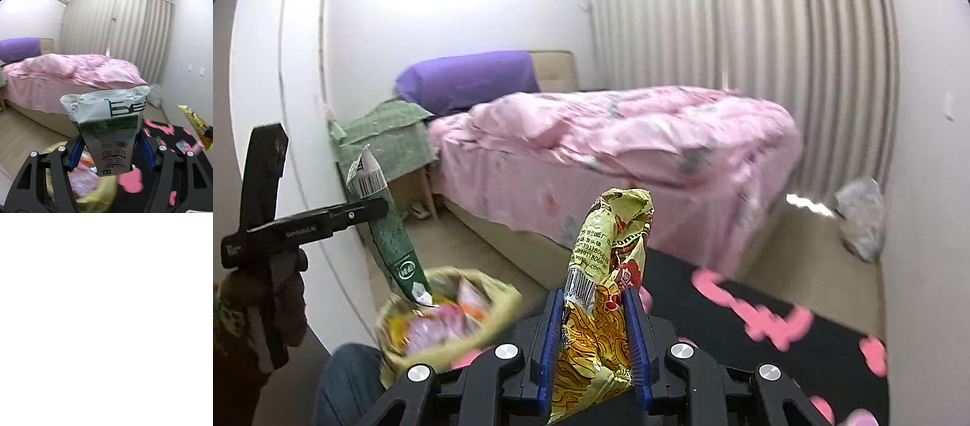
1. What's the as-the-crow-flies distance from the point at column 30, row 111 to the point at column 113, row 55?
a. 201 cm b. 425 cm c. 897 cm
a
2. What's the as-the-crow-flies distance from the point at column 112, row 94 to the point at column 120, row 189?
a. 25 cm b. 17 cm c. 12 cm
a
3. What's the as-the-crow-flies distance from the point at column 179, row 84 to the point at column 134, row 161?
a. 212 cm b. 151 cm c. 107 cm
b
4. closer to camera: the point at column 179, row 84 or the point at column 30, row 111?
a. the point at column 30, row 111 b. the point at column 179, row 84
a
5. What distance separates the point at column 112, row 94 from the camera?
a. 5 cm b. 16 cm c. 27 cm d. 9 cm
d
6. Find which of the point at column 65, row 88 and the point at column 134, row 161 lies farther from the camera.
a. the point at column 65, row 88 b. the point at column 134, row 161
a
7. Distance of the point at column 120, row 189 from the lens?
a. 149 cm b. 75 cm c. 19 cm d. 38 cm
c
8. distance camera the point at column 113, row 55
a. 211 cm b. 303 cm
a
